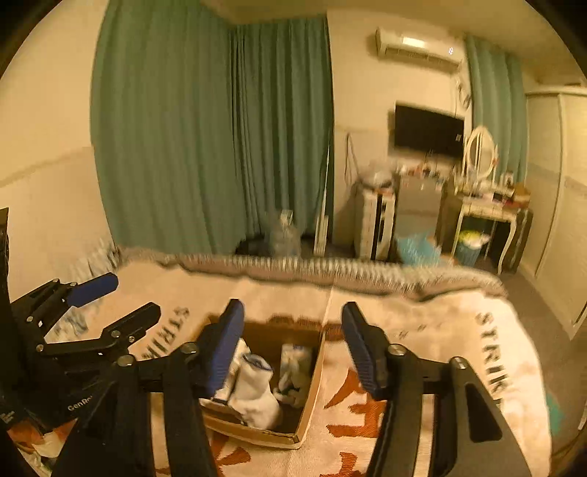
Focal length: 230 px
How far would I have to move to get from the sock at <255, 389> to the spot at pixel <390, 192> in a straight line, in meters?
1.663 m
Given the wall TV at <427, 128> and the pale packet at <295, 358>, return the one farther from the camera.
the wall TV
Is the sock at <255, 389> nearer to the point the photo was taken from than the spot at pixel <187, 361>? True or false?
false
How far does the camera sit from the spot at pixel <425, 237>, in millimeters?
1555 mm
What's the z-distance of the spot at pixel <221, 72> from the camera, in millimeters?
1450 mm
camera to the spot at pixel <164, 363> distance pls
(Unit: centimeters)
6.9 cm
